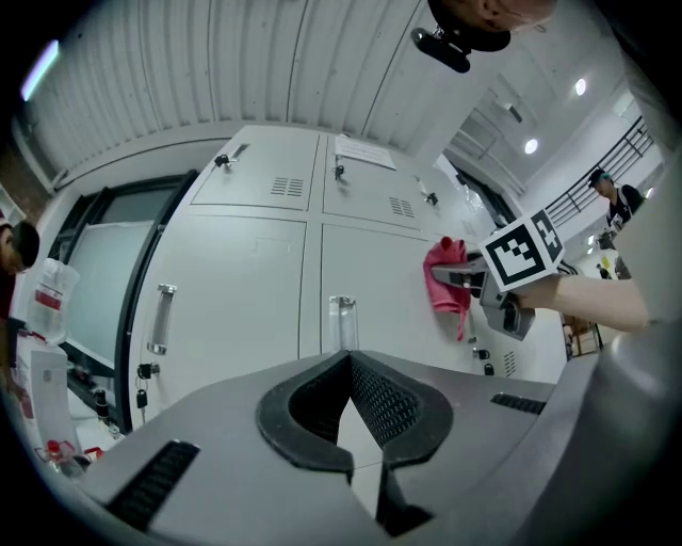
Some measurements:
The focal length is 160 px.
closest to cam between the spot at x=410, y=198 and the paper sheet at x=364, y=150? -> the spot at x=410, y=198
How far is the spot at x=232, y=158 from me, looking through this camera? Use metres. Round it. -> 0.33 metres
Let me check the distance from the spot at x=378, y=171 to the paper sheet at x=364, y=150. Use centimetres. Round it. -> 13 centimetres
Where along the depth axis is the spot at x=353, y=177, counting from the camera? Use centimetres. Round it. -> 40 centimetres
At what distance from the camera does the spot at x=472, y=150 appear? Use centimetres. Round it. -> 264 centimetres
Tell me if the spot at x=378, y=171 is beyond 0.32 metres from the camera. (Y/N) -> Y
